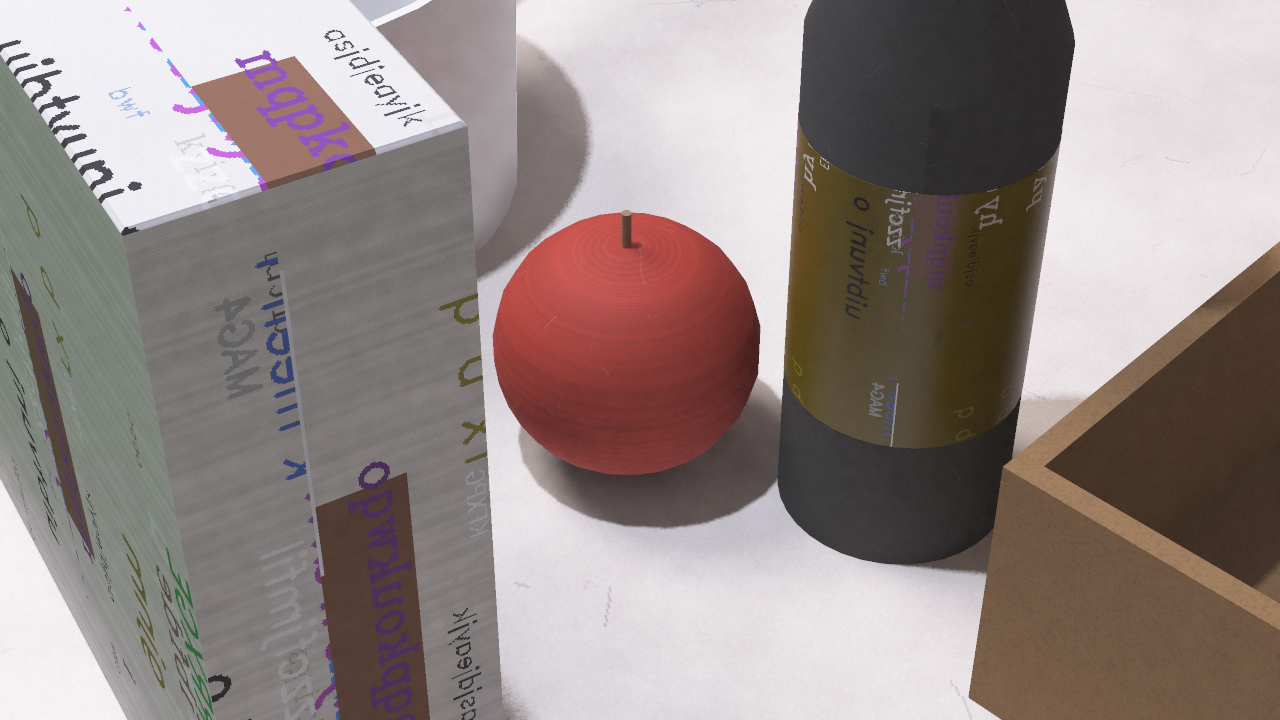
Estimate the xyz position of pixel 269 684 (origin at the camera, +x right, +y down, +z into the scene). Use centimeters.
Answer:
(-6.9, 6.0, 40.0)

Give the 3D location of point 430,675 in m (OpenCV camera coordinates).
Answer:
(-0.041, 0.062, 0.423)

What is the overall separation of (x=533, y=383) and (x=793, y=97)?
0.21m

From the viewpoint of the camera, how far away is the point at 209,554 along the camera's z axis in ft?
1.23

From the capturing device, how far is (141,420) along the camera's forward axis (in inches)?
14.30

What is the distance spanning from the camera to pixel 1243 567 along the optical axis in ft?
1.78

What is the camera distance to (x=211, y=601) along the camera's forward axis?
1.247 ft

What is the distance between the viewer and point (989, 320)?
500 millimetres

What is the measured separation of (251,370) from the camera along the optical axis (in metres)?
0.35

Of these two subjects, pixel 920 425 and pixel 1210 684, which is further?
pixel 920 425

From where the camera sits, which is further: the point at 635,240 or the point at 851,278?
the point at 635,240

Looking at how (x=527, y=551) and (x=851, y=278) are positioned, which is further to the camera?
(x=527, y=551)

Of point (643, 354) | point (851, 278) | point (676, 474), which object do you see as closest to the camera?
point (851, 278)

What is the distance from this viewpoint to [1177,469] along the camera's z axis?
529mm

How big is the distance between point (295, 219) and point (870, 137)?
0.17m

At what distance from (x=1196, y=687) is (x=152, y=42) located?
0.25 meters

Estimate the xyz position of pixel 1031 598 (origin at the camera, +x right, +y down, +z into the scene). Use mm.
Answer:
(87, 53, 479)

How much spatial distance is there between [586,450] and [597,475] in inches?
1.13

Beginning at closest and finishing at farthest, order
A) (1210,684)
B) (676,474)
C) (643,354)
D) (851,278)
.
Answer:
(1210,684) → (851,278) → (643,354) → (676,474)

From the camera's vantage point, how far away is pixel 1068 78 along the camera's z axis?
47.5 centimetres

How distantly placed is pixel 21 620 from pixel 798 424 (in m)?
0.20

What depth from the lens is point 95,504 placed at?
439 millimetres

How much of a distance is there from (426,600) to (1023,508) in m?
0.14
